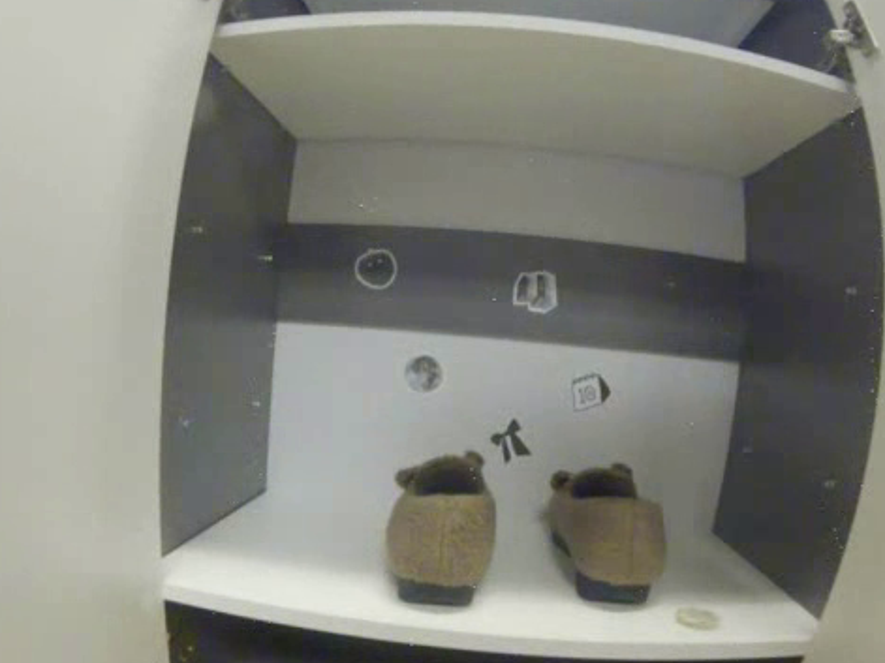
Operator: I'm wondering whether the fuzzy brown slipper at (442,523) is less wide than 4 cm. Return a boolean.
Robot: False
